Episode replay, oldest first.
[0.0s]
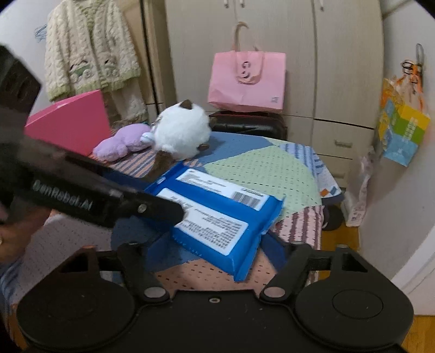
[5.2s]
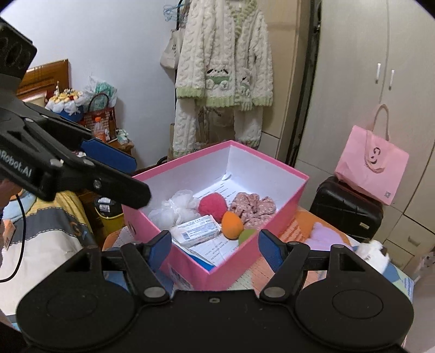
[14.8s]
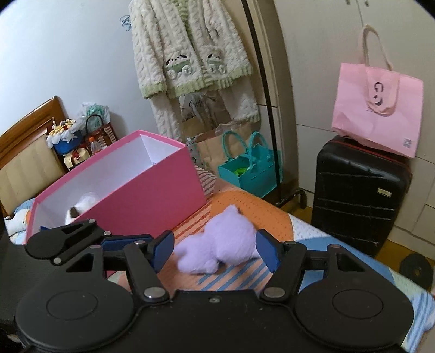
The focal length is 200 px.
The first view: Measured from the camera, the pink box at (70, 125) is 27.4 cm away.
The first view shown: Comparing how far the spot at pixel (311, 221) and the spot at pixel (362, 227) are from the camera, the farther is the spot at pixel (362, 227).
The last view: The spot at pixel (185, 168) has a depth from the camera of 28.5 cm.
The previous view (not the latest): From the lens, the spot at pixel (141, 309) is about 4.8 cm away.
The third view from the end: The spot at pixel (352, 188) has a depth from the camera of 87.5 cm.
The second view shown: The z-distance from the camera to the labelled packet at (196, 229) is 34.8 cm.
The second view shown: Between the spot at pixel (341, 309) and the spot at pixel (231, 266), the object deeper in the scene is the spot at pixel (231, 266).
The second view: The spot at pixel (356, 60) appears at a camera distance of 61.3 cm.
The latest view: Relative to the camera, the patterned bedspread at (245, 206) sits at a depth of 30.9 cm.
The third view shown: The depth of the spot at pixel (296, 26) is 54.8 cm.
